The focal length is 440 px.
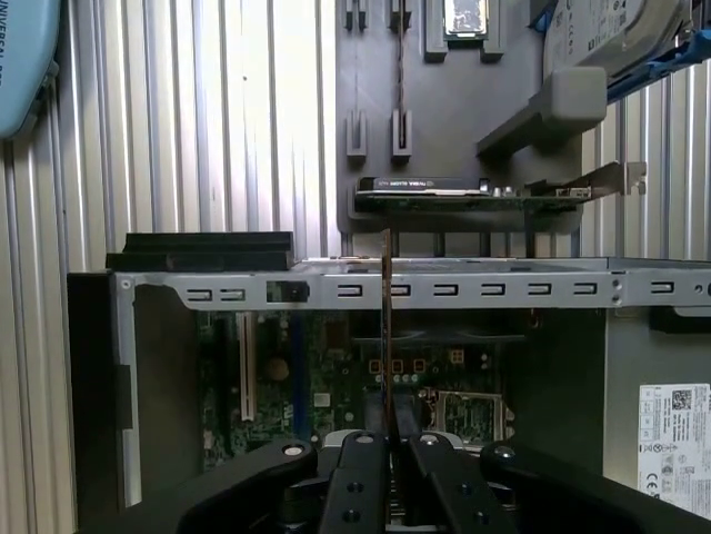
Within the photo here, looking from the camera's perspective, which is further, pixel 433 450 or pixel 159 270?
pixel 159 270

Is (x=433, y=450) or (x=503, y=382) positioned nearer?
(x=433, y=450)

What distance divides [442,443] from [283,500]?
1.71 inches

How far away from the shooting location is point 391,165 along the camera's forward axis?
358mm

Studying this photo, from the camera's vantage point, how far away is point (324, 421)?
36.5 cm

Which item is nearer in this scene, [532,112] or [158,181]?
[532,112]

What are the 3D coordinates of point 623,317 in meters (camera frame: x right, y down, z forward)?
(0.137, 0.023, 0.222)

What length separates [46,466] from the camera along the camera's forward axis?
1.212ft

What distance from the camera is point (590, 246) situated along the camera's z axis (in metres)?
0.38

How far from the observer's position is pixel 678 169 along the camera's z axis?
1.231 feet

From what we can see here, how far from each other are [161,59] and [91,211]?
13.8 centimetres

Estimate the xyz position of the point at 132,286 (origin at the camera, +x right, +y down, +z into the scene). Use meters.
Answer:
(-0.105, 0.007, 0.205)

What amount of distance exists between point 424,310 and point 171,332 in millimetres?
192

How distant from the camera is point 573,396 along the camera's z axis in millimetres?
256

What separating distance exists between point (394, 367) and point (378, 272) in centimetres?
16.2

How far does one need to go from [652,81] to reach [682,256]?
7.67 inches

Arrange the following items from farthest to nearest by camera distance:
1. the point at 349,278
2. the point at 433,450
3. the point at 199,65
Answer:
the point at 199,65
the point at 349,278
the point at 433,450

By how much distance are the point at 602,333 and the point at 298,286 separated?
158 millimetres

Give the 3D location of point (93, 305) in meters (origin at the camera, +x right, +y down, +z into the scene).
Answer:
(-0.121, 0.015, 0.200)

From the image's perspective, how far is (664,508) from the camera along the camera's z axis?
0.267 ft

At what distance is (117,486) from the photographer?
0.677ft

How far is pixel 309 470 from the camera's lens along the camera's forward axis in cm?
10.8

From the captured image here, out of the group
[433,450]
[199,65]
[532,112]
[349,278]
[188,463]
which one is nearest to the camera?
[433,450]
